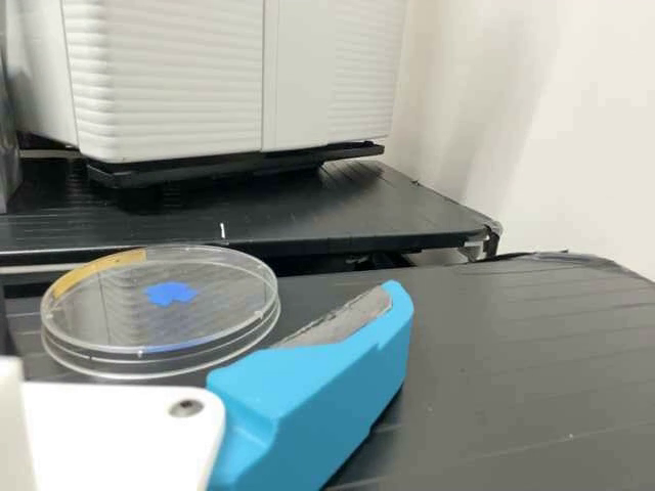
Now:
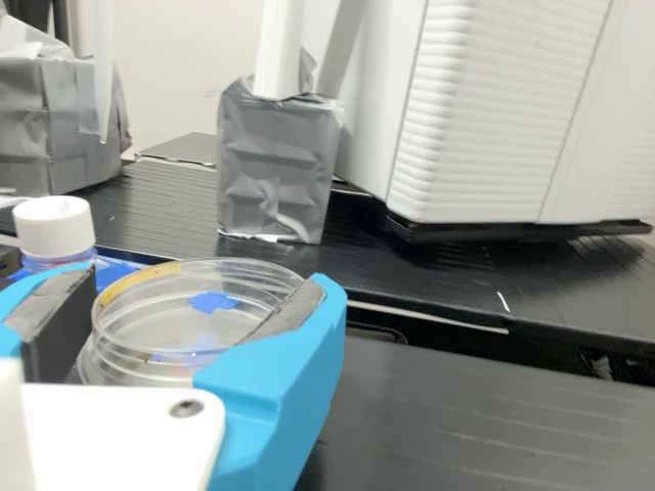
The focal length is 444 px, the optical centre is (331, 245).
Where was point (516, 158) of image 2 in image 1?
[213, 81]
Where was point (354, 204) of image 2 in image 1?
[82, 168]
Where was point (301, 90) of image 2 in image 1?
out of view
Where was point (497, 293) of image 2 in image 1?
[221, 224]
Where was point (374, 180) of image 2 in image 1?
[63, 126]
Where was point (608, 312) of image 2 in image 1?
[326, 221]
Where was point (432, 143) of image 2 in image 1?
[99, 66]
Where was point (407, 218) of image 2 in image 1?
[103, 160]
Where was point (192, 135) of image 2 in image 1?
out of view
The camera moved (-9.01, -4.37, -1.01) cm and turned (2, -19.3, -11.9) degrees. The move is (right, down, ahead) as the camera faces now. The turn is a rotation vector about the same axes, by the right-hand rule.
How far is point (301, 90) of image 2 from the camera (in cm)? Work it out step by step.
In image 1: out of view, so can't triangulate
Depth by eye ≈ 39.5 cm
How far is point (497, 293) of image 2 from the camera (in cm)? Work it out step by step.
In image 1: (221, 224)
Lens distortion: small
Corrected for the turn = (221, 224) rotated by (-2, 19.3, 11.9) degrees = (377, 234)
Shift in x = 377 − 497 = -120 px
Pixels from centre = 377 − 331 = 46 px
Depth = (focal length × move right − pixels from centre × move ahead) ÷ shift = (444 × (-9.01) − 46 × (-1.01)) ÷ (-120) = (-4000.44 − (-46.46)) ÷ (-120) = -3953.98 ÷ (-120) = 32.9 cm
